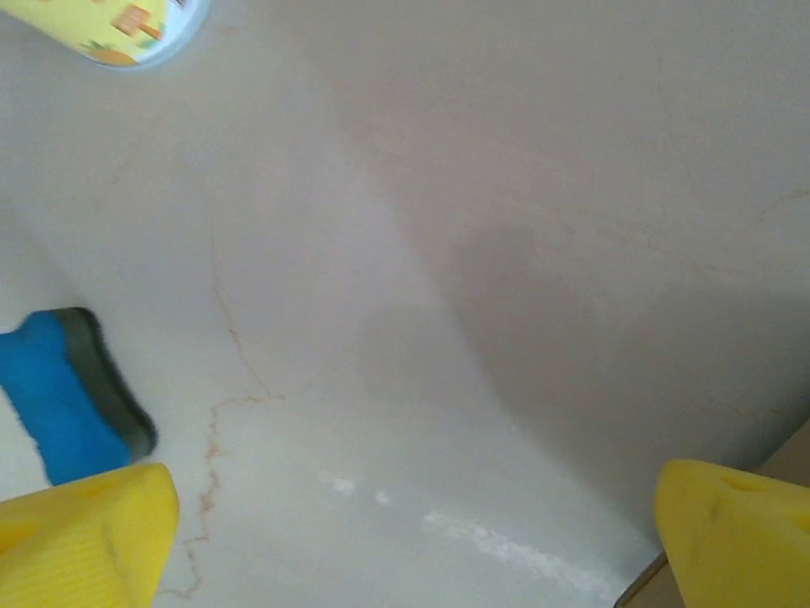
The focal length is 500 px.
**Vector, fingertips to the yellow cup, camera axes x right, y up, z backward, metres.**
(-0.096, 0.128, -0.074)

